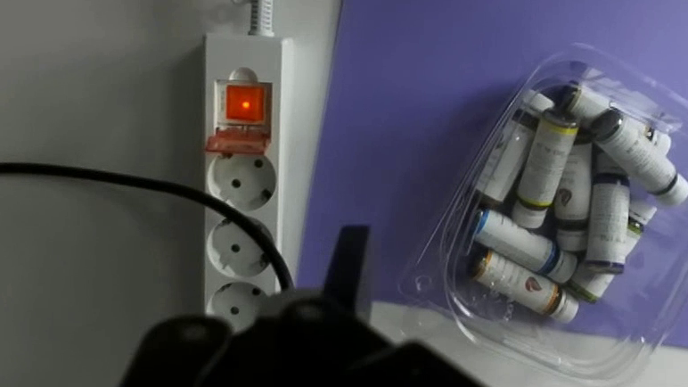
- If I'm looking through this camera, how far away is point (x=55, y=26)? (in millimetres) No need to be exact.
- 427mm
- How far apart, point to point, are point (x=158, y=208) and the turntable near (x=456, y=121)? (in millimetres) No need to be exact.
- I don't see any turntable in this image.
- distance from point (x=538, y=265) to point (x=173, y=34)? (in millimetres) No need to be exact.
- 278mm
